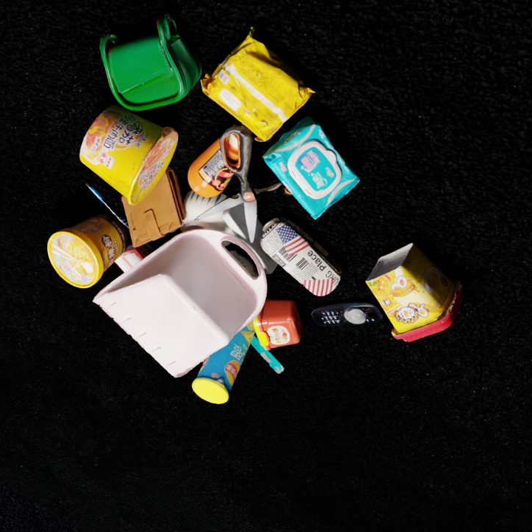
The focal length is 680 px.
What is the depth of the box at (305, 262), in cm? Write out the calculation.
Endpoints: (264, 225), (336, 287)
Actual span ≈ 16.2 cm
Span in the image = √((336 − 264)² + (287 − 225)²) = 95 px
Depth = focal length × actual span / span in the image = 680 × 16.2 / 95 = 116.0 cm
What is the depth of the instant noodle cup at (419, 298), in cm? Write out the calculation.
Endpoints: (396, 250), (438, 332)
Actual span ≈ 15.1 cm
Span in the image = √((438 − 396)² + (332 − 250)²) = 92 px
Depth = focal length × actual span / span in the image = 680 × 15.1 / 92 = 111.6 cm
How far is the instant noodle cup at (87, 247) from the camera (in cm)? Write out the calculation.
Endpoints: (112, 218), (61, 278)
Actual span ≈ 15.0 cm
Span in the image = √((112 − 61)² + (278 − 218)²) = 79 px
Depth = focal length × actual span / span in the image = 680 × 15.0 / 79 = 129.1 cm
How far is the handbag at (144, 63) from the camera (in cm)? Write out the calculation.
Endpoints: (108, 85), (193, 55)
Actual span ≈ 13.1 cm
Span in the image = √((193 − 108)² + (85 − 55)²) = 90 px
Depth = focal length × actual span / span in the image = 680 × 13.1 / 90 = 99.0 cm
